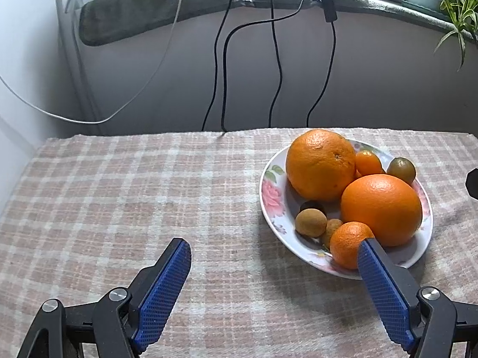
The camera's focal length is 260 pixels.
Can you estimate how wide the small yellowish-brown fruit at (311, 222) actually is? Tell me briefly.
Around 0.026 metres, I'd say.
Which of these is closer to the viewer: the flowered plate or the small yellowish-brown fruit at (311, 222)? Tell me briefly.
The small yellowish-brown fruit is nearer the lens.
